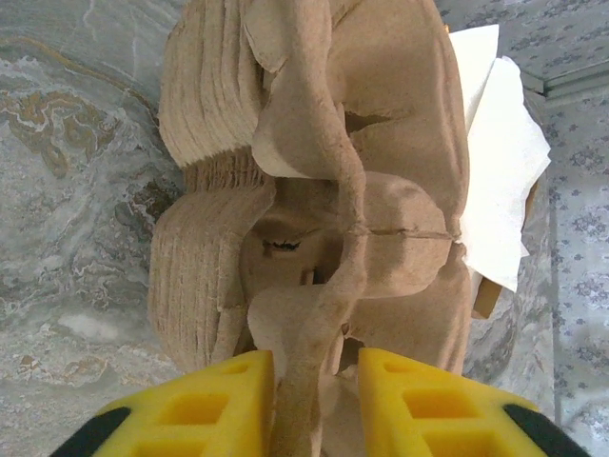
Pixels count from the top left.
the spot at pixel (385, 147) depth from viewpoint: 0.158 m
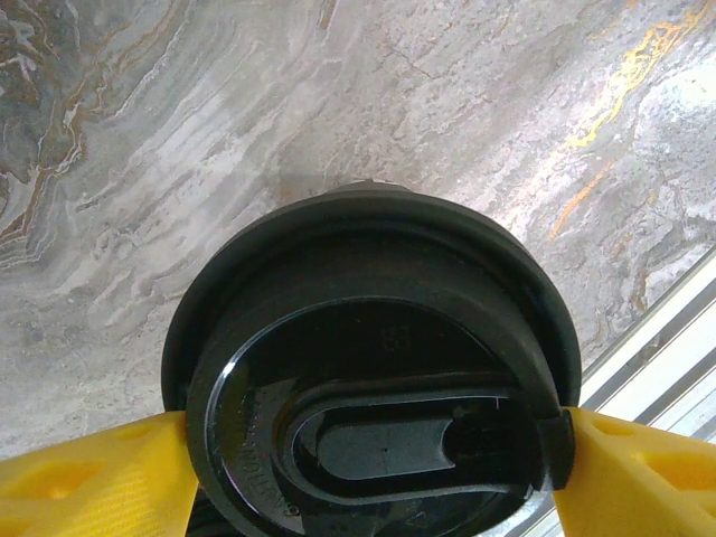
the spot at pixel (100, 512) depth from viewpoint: 0.061 m
